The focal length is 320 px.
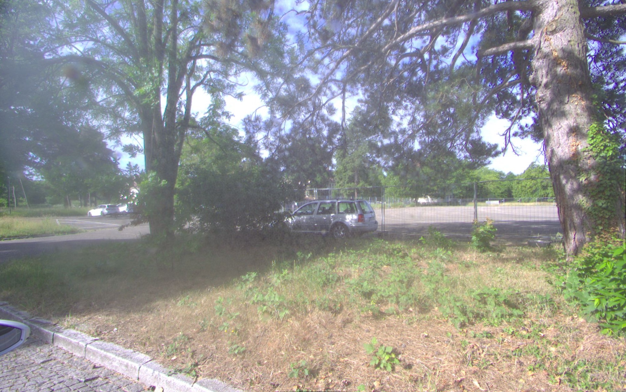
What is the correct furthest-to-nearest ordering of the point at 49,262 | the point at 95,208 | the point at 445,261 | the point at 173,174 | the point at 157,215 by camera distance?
the point at 95,208 > the point at 173,174 > the point at 49,262 > the point at 445,261 > the point at 157,215

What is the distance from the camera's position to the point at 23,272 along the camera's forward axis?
5850 millimetres

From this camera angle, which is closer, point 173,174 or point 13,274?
point 13,274

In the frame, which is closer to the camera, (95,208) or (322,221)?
(322,221)

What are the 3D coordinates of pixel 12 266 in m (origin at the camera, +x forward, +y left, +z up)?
(6.85, 6.44, -1.32)

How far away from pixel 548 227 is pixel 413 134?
9.65m

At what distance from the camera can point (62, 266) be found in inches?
249

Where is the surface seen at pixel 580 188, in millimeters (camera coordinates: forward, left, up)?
(4532, -3780, 188)

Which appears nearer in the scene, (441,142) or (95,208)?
(441,142)

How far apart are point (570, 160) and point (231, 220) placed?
743 cm

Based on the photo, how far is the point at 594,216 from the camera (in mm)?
4412

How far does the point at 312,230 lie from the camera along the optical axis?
11.8m

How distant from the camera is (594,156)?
4432 mm

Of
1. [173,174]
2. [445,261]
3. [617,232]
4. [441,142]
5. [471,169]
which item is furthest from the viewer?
[471,169]

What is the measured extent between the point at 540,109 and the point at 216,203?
707 cm

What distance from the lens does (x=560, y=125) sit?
4814 millimetres

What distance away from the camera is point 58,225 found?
17.5 metres

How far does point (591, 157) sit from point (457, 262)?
256 centimetres

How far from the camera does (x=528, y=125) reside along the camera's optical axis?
12.7 meters

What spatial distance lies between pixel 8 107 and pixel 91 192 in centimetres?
437

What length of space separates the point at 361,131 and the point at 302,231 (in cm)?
389

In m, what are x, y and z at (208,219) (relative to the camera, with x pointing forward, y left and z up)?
(8.63, 2.82, -0.44)

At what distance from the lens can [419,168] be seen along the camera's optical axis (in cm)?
1188
